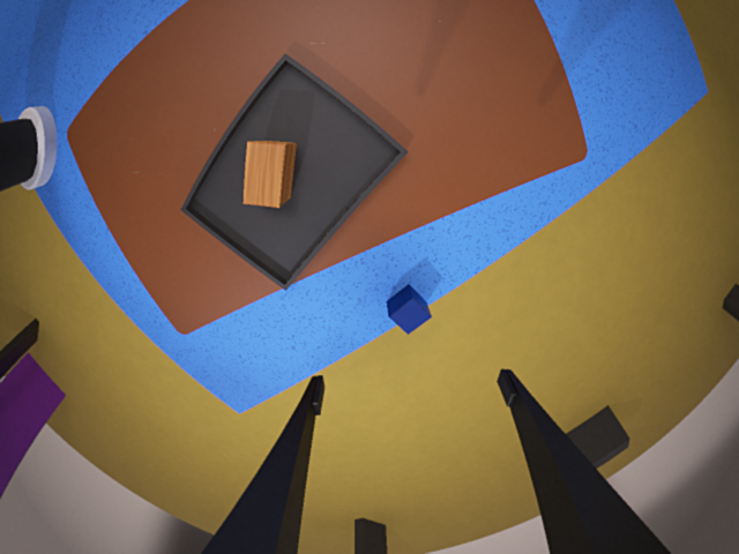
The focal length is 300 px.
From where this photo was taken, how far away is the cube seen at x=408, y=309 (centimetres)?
That's 21.7 cm.
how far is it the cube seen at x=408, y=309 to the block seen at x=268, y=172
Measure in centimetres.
The distance is about 13.5 cm.
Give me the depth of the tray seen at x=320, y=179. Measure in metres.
About 0.194 m.
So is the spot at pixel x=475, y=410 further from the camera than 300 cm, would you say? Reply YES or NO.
NO.
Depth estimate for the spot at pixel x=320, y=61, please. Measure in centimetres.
The depth is 15.9 cm.
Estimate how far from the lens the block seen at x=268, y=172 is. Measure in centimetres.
About 15.9 cm.
